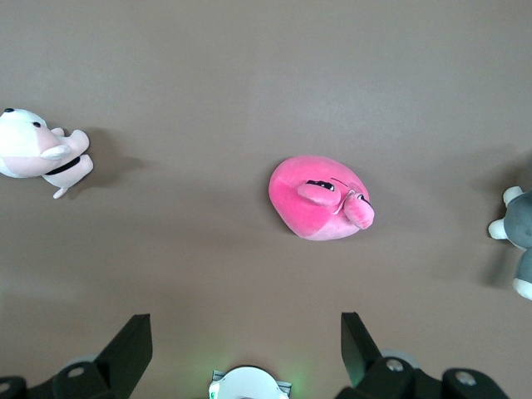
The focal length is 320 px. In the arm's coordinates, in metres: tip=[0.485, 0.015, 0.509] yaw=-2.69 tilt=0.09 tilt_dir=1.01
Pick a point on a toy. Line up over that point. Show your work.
Toy: at (320, 199)
Spot straight below the gripper: (278, 196)
Gap right in the image ≈ 0.065 m
Gap up in the image ≈ 0.011 m
Image right, in the arm's axes = (cos(yaw), sin(yaw)) = (cos(-2.69), sin(-2.69)) = (-0.900, -0.436)
Image up, in the arm's axes = (-sin(yaw), cos(yaw)) = (0.436, -0.900)
Move = gap right × image right + gap up × image up = 0.065 × (-0.900, -0.436) + 0.011 × (0.436, -0.900) = (-0.054, -0.038) m
New position = tip + move = (0.485, 0.015) + (-0.054, -0.038) = (0.431, -0.023) m
Distance to move = √((-0.054)² + (-0.038)²) = 0.066 m
Lined up already (within 0.02 m)? 0.066 ≥ 0.02, so no
